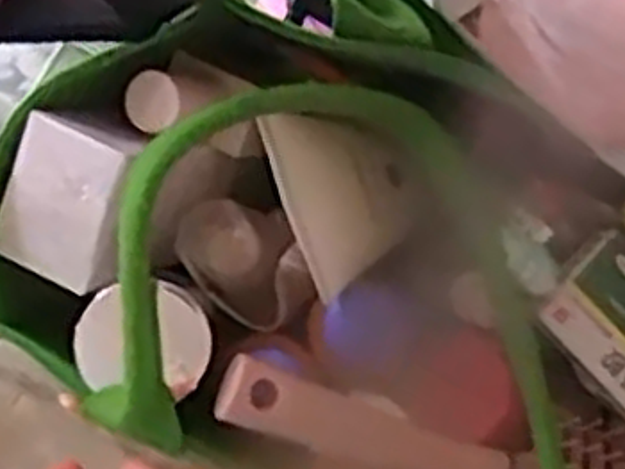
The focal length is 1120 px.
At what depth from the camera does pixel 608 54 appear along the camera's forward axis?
286 mm

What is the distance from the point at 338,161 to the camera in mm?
426

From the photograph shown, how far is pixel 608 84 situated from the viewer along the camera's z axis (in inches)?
11.88

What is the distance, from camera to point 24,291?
1.381 ft

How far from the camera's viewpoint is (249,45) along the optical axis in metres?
0.540

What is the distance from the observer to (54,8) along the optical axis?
34.6cm

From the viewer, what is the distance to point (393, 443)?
41.2 cm

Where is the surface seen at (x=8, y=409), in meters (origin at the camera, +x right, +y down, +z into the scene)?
(-0.121, 0.070, 0.479)

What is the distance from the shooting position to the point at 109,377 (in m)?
0.414

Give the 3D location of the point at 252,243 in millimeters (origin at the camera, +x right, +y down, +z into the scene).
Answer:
(-23, 3, 448)

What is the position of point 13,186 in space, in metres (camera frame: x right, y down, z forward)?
(-0.108, -0.018, 0.429)

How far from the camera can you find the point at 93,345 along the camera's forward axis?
414 millimetres
